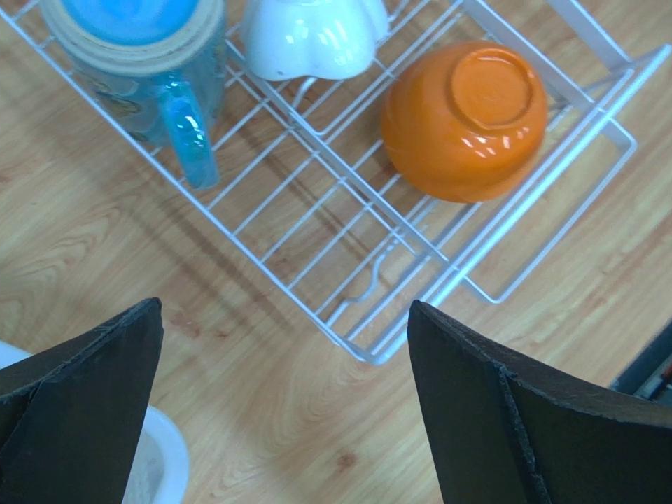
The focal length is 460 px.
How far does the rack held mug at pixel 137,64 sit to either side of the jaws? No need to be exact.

7 centimeters left

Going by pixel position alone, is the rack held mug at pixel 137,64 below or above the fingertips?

above

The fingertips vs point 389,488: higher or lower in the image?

higher

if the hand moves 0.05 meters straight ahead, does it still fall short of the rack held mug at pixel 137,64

yep

